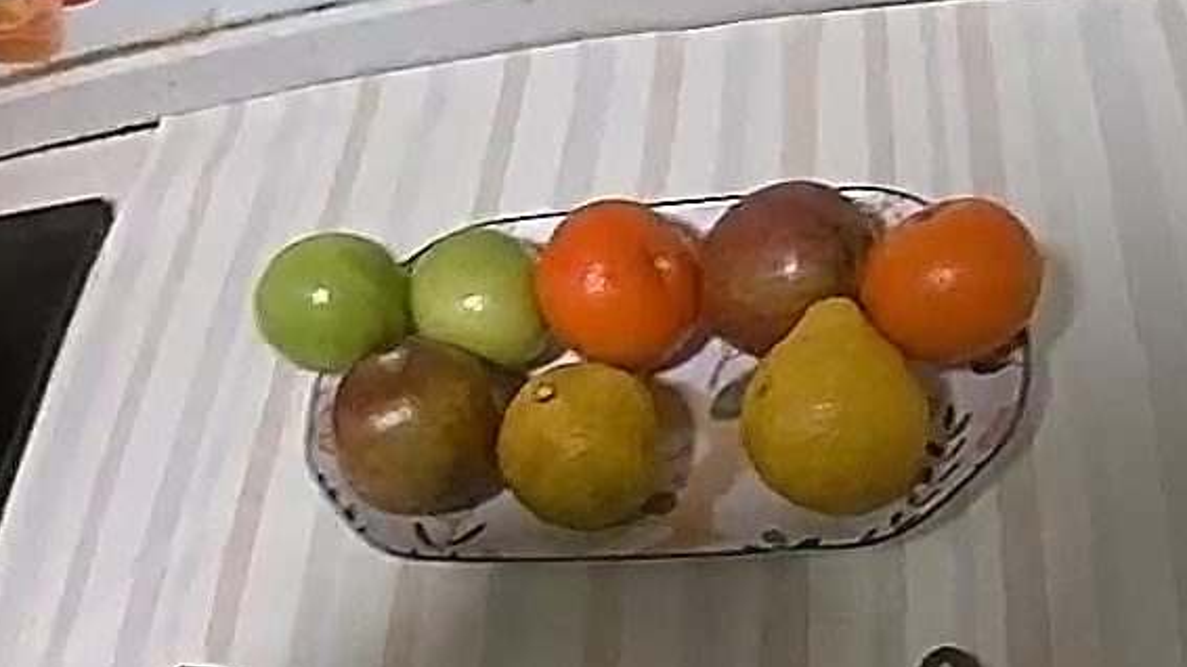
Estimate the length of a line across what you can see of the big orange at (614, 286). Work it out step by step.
Actual size ≈ 6.0 cm
Edge pixels: (535, 286), (699, 286)
Size in the image = 699 - 535 = 164 px
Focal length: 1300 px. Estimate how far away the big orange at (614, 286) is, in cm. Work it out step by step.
Distance = focal length · actual size / size in the image = 1300 · 6.0 / 164 = 47.6 cm
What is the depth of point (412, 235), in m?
0.581
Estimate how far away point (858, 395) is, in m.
0.410
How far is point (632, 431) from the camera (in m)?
0.435
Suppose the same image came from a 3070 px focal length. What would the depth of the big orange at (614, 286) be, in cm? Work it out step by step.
Distance = focal length · actual size / size in the image = 3070 · 6.0 / 164 = 112.3 cm
